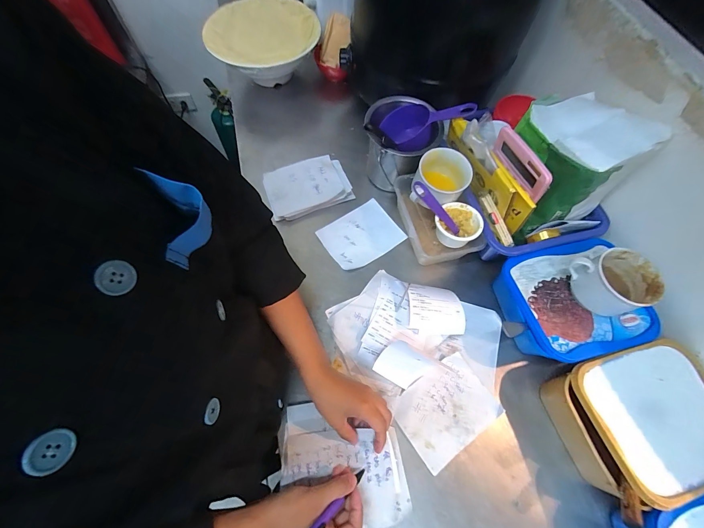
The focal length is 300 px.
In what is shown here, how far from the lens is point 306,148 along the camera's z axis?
0.675m

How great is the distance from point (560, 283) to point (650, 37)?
34.6 cm

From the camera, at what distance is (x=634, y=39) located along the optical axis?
1.355ft

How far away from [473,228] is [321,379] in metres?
0.323

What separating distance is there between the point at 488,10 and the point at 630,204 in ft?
1.247

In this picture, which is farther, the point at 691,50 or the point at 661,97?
the point at 661,97

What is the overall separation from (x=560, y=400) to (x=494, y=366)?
0.095m

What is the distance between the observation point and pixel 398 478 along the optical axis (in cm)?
40.2

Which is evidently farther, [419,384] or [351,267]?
[351,267]

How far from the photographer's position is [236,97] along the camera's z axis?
71.4cm

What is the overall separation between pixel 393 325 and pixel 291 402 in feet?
0.610

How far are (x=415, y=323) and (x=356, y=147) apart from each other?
410 millimetres

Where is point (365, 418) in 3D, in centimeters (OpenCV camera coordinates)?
(1.7, 19.5, 38.0)

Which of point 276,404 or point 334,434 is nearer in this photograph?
point 276,404

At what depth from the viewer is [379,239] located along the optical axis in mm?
557

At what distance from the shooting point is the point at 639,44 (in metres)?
0.410

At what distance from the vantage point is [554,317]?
1.419 ft

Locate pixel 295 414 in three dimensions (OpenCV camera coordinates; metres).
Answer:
(-0.081, 0.214, 0.428)

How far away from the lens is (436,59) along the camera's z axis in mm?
560

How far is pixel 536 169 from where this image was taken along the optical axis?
41.2cm

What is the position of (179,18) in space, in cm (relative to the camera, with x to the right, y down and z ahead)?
(-58.0, -82.9, 101.4)
